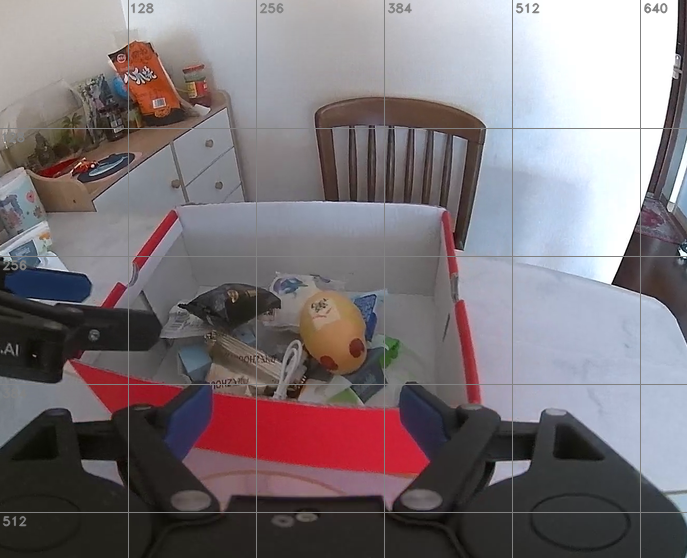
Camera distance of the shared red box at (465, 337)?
24.0 cm
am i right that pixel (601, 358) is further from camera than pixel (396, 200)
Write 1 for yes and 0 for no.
0
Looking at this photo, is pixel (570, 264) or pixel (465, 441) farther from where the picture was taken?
pixel (570, 264)
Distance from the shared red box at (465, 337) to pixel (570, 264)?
110.9 cm
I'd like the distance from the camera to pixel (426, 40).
83.4 cm
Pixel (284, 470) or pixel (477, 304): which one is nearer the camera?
pixel (284, 470)
